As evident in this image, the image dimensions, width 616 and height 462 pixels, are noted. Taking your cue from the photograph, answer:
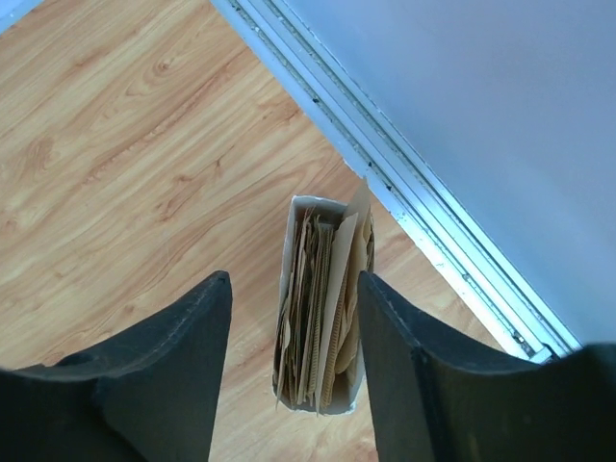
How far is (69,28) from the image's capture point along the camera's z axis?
44.2cm

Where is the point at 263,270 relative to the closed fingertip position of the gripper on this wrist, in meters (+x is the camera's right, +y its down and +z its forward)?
(-0.034, 0.022, 0.258)

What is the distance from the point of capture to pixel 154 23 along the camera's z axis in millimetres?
439

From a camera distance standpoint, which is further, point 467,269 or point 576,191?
point 467,269

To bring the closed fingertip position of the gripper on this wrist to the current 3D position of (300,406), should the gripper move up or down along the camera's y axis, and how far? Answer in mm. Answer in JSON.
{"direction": "down", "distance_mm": 98}

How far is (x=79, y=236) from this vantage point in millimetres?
416

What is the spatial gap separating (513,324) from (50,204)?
1.587 ft

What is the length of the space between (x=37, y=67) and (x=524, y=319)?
1.886 feet

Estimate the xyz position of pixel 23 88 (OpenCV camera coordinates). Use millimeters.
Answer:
(-310, -156, 436)

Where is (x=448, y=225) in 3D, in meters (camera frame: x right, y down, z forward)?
(0.144, -0.005, 0.430)

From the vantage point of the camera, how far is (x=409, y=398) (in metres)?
0.075

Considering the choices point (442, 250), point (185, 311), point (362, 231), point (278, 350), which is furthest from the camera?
point (442, 250)

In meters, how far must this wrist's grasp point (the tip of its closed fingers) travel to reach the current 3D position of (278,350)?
0.129

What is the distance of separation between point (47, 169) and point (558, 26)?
17.99 inches

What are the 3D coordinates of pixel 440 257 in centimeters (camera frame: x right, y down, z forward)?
(13.2, 2.6, 41.7)

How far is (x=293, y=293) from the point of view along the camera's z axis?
265mm

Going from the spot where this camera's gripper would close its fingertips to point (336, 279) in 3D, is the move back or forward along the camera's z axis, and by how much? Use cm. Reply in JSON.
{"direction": "forward", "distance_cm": 10.1}

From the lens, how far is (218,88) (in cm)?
42.8

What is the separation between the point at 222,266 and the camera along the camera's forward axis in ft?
1.339

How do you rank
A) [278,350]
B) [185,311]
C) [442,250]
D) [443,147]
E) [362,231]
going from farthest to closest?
1. [442,250]
2. [443,147]
3. [278,350]
4. [362,231]
5. [185,311]

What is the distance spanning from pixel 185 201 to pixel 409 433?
0.376m

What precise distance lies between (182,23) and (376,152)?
25.1 cm

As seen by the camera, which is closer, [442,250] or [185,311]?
[185,311]

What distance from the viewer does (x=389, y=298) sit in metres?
0.110

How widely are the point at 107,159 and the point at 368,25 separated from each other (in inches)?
11.39

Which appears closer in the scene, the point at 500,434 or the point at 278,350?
the point at 500,434

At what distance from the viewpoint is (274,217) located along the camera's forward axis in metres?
0.412
